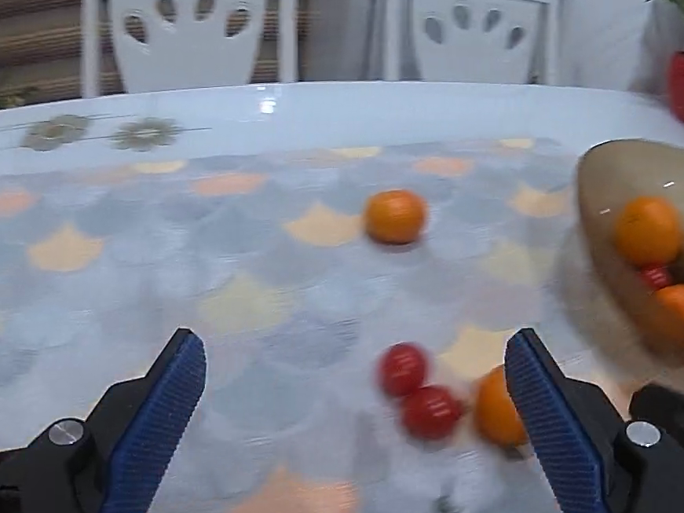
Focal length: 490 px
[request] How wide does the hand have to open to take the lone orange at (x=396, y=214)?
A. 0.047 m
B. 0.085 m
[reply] A. 0.047 m
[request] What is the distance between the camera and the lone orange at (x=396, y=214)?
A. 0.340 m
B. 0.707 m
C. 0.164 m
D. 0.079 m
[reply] A. 0.340 m
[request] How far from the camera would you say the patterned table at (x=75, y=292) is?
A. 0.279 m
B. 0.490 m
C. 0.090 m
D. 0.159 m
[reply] A. 0.279 m
